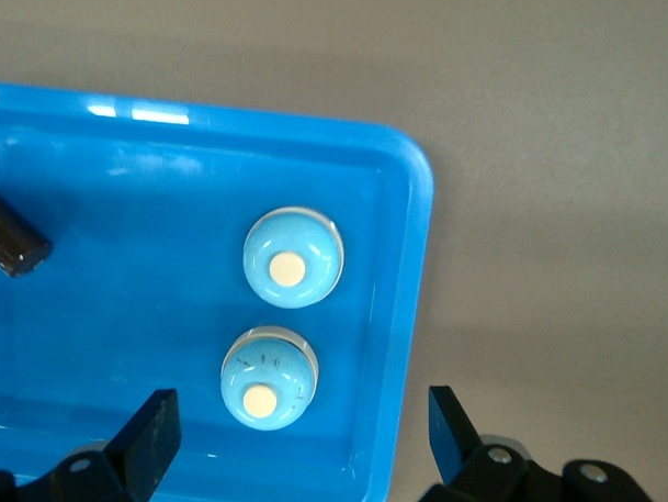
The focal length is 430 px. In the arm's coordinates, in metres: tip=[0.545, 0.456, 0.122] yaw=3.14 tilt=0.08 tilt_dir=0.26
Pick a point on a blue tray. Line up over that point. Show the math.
Blue tray: at (147, 193)
Going straight down, the gripper lands at: (326, 305)
Offset right in the image ≈ -0.117 m
Offset up in the image ≈ 0.075 m
Image right, in the arm's axes = (cos(yaw), sin(yaw)) = (cos(3.14), sin(3.14)) = (-1.000, 0.002)
Image up, in the arm's axes = (-sin(yaw), cos(yaw)) = (-0.002, -1.000)
Move = offset right * image right + offset up * image up = -0.117 * (-1.000, 0.002) + 0.075 * (-0.002, -1.000) = (0.117, -0.075) m
New position = tip + move = (0.545, 0.456) + (0.117, -0.075) = (0.662, 0.381) m
Length of the move = sqrt(0.117^2 + (-0.075)^2) = 0.139 m
Lined up before the move (within 0.02 m)? 0.139 >= 0.02, so no
